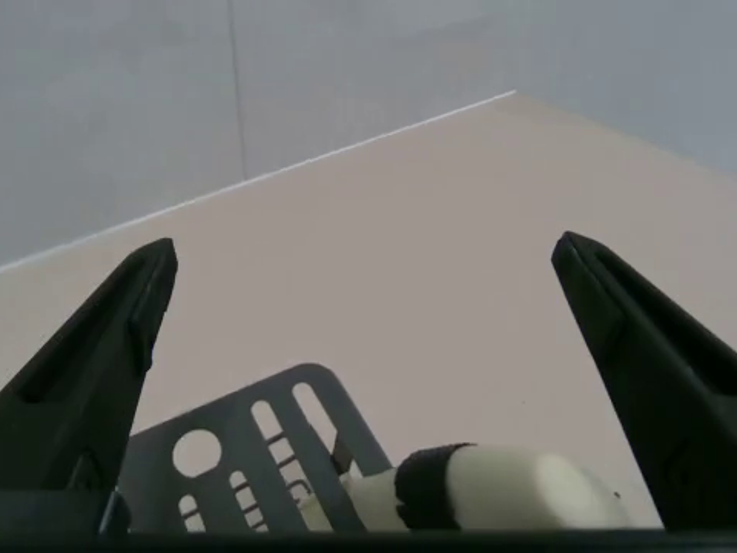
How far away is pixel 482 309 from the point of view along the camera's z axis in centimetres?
56.9

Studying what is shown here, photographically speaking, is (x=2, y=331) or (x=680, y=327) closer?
(x=680, y=327)

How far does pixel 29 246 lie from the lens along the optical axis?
541 mm

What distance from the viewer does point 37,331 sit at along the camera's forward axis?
477mm

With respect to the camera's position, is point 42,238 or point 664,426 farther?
point 42,238

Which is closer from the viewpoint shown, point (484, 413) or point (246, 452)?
point (246, 452)

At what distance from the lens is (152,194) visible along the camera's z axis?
1.999 ft

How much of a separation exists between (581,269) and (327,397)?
0.363ft

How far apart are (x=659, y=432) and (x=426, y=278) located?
504mm

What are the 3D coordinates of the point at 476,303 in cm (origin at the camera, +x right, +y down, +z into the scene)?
(12.0, 3.0, 57.5)

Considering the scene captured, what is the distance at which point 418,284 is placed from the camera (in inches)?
23.29

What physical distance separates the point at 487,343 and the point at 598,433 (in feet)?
0.426

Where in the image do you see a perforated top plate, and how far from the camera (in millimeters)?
(246, 446), 177 millimeters

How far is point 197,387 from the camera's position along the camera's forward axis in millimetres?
446

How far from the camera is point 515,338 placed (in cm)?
53.7

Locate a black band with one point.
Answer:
[426, 489]

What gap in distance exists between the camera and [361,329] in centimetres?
52.8

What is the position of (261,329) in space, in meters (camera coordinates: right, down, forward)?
(-0.111, 0.055, 0.510)
